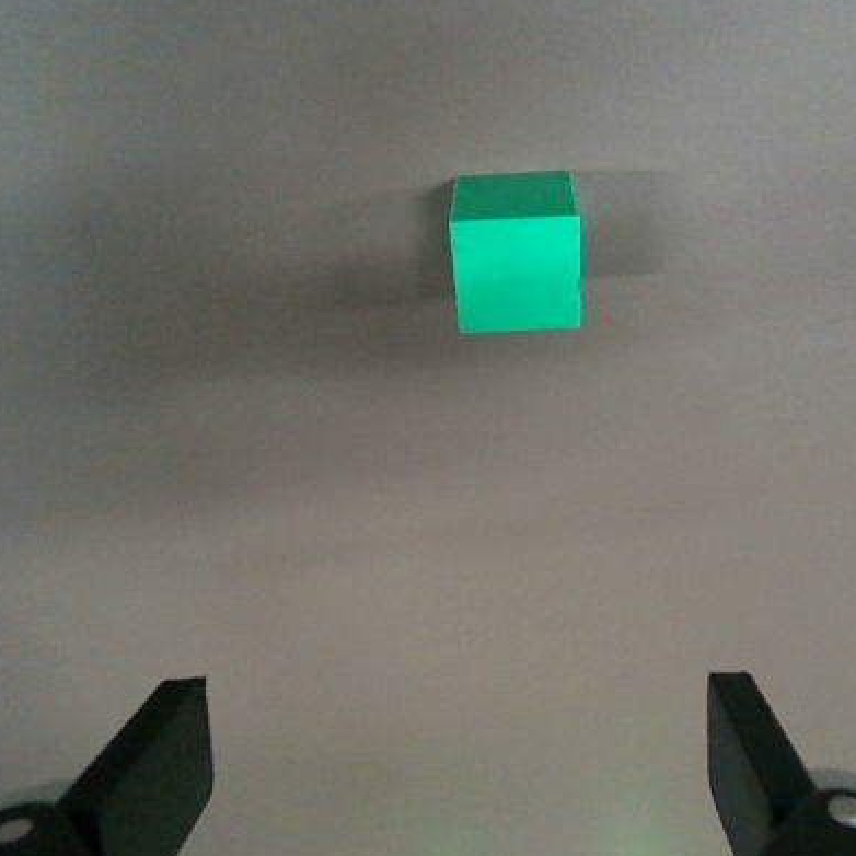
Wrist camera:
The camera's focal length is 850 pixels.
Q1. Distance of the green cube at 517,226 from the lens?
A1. 8.9 in

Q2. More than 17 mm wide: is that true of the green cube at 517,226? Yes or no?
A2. yes

